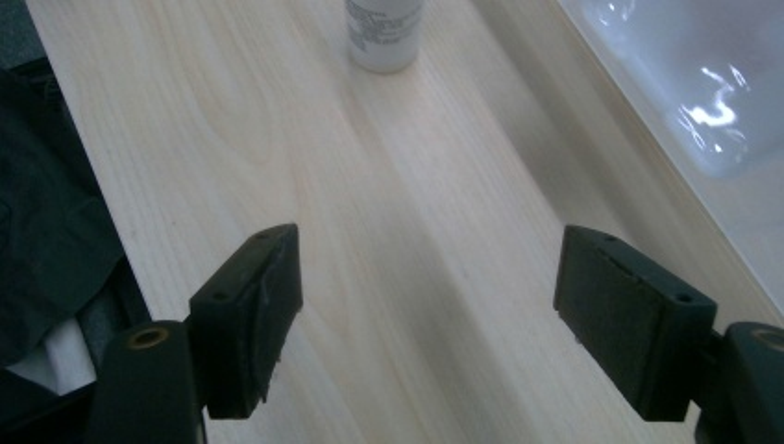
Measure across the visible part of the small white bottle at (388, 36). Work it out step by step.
Real size ≈ 2.7 cm
Opposite edges: (350, 36), (418, 36)
Size in pixels = 418 - 350 = 68 px
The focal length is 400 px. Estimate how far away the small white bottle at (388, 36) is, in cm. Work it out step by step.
Depth = focal length × real size / size in pixels = 400 × 2.7 / 68 = 15.9 cm
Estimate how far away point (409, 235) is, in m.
0.16
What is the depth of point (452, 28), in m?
0.18
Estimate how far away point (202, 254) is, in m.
0.16
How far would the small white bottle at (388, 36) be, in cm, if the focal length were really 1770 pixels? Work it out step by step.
Depth = focal length × real size / size in pixels = 1770 × 2.7 / 68 = 70.3 cm
